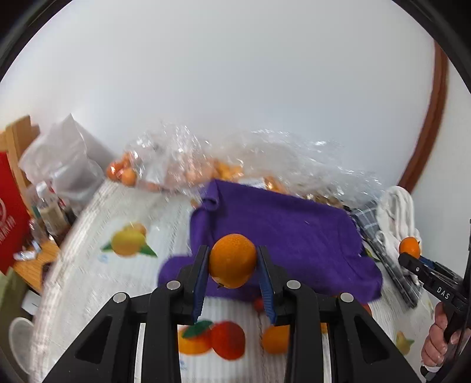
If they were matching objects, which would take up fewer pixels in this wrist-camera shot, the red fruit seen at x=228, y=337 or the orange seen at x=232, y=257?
the red fruit

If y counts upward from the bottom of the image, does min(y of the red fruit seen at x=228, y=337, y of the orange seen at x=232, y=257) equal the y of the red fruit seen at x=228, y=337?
yes

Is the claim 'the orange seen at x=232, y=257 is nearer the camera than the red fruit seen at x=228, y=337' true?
yes

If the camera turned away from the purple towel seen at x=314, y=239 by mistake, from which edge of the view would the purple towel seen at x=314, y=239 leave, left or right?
right

